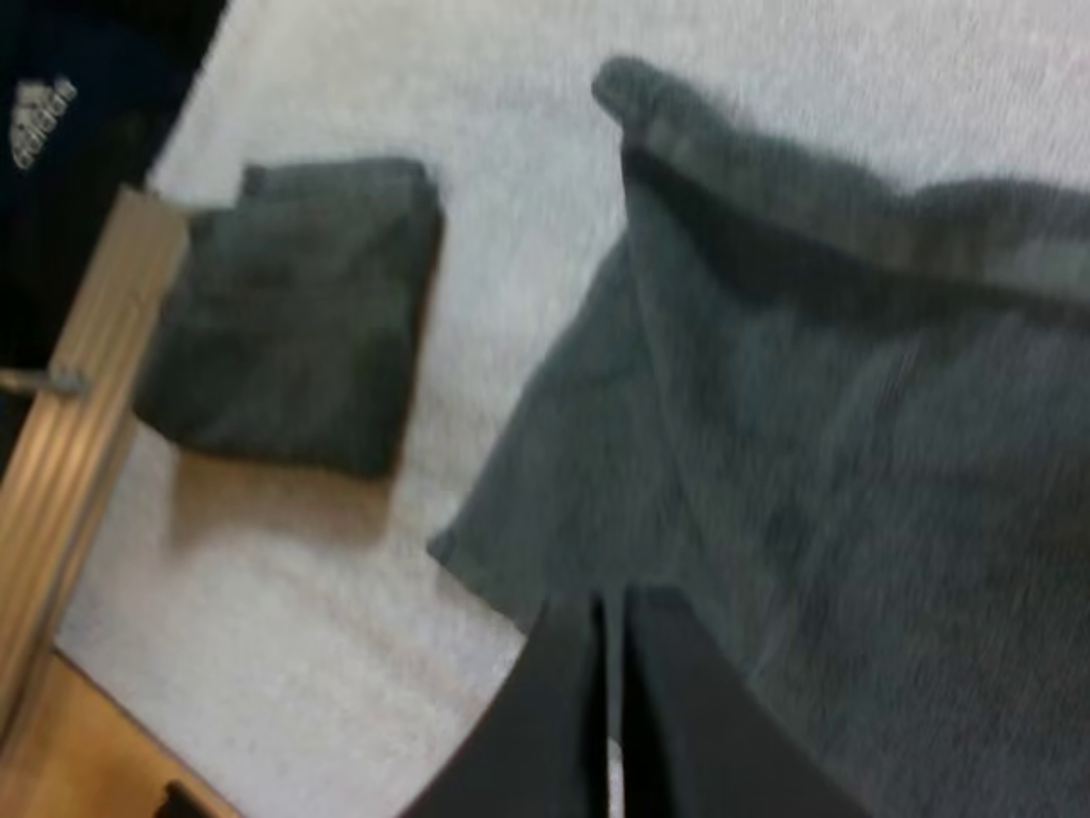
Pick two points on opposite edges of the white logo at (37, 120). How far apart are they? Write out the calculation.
True size: about 3.0 cm
Edge pixels: (14, 106), (53, 130)
Apparent size = sqrt((53 - 14)^2 + (130 - 106)^2) = 46 px
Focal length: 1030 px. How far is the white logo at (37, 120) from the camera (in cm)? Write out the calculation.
Distance from the camera = focal length * true size / apparent size = 1030 * 3.0 / 46 = 67.2 cm
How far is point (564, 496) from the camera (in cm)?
39.7
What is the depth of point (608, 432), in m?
0.39
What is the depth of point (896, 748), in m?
0.32
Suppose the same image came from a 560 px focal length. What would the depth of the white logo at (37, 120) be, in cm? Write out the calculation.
Distance from the camera = focal length * true size / apparent size = 560 * 3.0 / 46 = 36.5 cm
